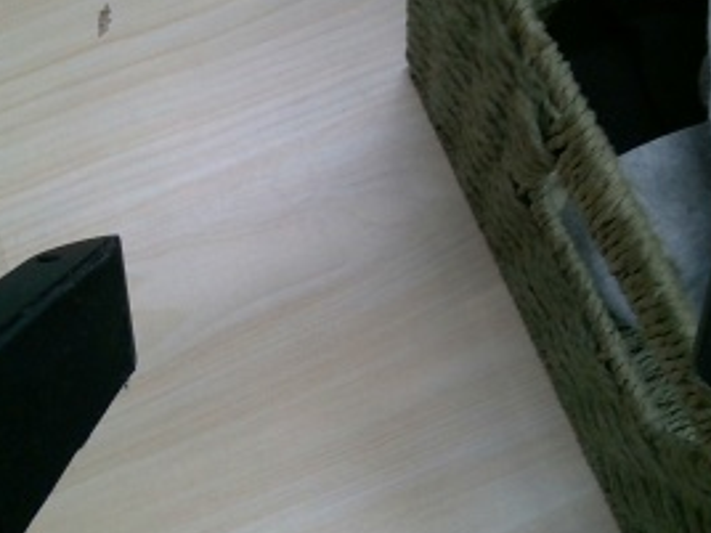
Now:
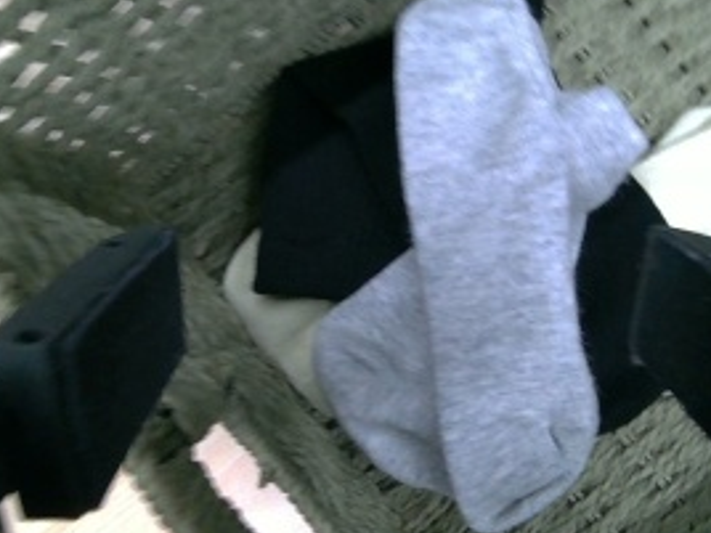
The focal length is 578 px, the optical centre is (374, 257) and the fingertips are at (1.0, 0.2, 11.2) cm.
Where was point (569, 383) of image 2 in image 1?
out of view
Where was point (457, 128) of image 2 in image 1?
out of view
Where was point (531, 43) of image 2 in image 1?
out of view
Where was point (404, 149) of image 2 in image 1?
out of view
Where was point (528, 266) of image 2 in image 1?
out of view
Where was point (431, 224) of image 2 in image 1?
out of view
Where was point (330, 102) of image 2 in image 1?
[621, 14]
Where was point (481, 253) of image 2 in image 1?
out of view
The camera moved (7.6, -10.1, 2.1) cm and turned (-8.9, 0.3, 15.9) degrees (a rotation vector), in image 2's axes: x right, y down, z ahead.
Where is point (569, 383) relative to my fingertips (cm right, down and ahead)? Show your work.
In image 1: out of view, so can't triangulate
Depth ≈ 13.8 cm
Right of the camera = (x − centre x) × depth ÷ focal length = (569 − 374) × 13.8 ÷ 578 = 4.7 cm
Down from the camera = (y − centre y) × depth ÷ focal length = (383 − 257) × 13.8 ÷ 578 = 3.0 cm
Offset = (right, down, depth) − fingertips = (4.7, 3.0, 13.8) − (1.0, 0.2, 11.2) = (3.7, 2.8, 2.6) cm
Would closing now pinch that exact spot? no
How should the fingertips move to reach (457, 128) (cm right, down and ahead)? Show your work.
In image 1: out of view, so can't triangulate
Depth ≈ 15.2 cm
Right of the camera = (x − centre x) × depth ÷ focal length = (457 − 374) × 15.2 ÷ 578 = 2.2 cm
Down from the camera = (y − centre y) × depth ÷ focal length = (128 − 257) × 15.2 ÷ 578 = -3.4 cm
Offset = (right, down, depth) − fingertips = (2.2, -3.4, 15.2) − (1.0, 0.2, 11.2) = (1.2, -3.6, 4.0) cm
Would closing now pinch that exact spot? no
